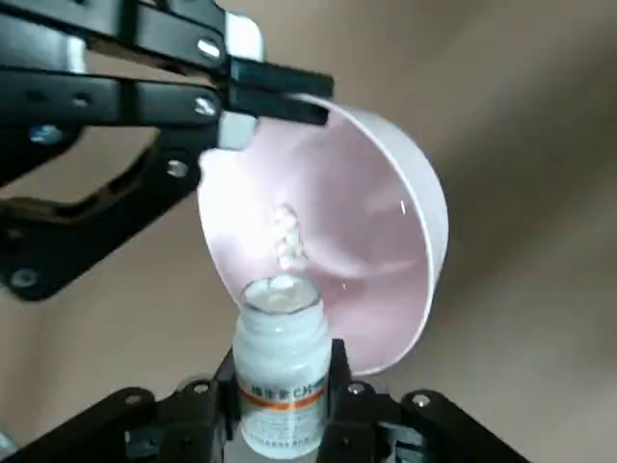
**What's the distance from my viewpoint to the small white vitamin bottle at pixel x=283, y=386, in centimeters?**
approximately 11.0cm

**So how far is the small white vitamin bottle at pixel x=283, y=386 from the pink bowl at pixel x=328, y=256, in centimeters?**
approximately 10.3cm

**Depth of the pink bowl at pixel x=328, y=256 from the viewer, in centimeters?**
approximately 20.5cm

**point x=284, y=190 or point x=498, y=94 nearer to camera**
point x=284, y=190

